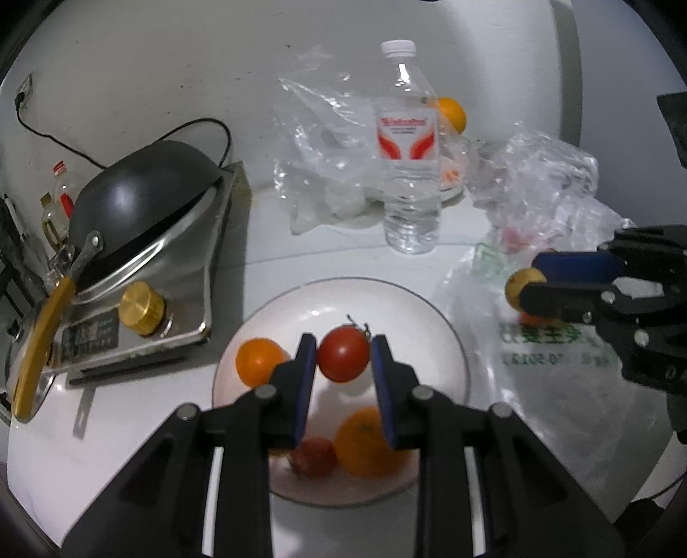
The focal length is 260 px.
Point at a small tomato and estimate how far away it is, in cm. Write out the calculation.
Location: (344, 353)
Endpoints: (327, 332), (364, 369)
Size in pixels = sqrt((364 - 327)**2 + (369 - 332)**2) = 52 px
Physical size ~ 2.4 cm
Depth = focal length * physical size / size in pixels = 260 * 2.4 / 52 = 12.0 cm
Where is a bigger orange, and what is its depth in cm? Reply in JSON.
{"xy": [365, 442], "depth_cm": 11.3}
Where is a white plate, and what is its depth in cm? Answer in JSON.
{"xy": [447, 339], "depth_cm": 16.9}
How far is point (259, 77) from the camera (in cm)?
38.6
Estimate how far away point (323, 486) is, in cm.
11.5
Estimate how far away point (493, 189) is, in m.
0.298
